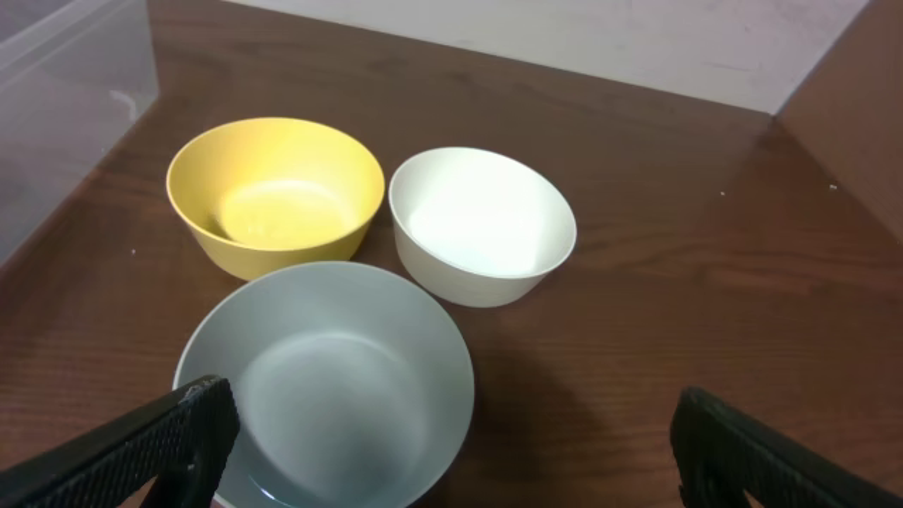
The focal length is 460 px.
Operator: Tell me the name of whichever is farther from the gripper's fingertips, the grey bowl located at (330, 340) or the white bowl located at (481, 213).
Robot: The white bowl.
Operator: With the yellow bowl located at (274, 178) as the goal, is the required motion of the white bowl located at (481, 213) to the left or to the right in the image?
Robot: Left.
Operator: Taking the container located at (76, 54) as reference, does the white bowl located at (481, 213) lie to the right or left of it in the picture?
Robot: Right.
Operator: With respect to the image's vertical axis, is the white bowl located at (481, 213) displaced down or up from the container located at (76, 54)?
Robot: Down.
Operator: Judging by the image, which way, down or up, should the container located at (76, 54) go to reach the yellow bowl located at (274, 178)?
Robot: Down.
